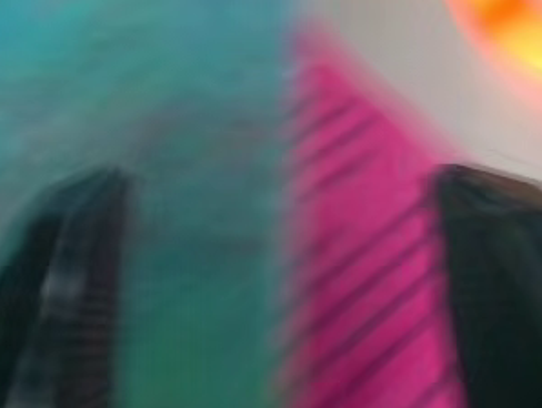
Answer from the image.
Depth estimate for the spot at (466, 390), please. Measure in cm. 8.6 cm
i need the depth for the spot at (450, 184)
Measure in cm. 9.1 cm
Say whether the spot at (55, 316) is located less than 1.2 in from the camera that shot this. No
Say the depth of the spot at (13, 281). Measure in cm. 6.9 cm
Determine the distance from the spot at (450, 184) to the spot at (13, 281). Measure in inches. 2.1 in
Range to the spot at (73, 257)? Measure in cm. 7.1 cm
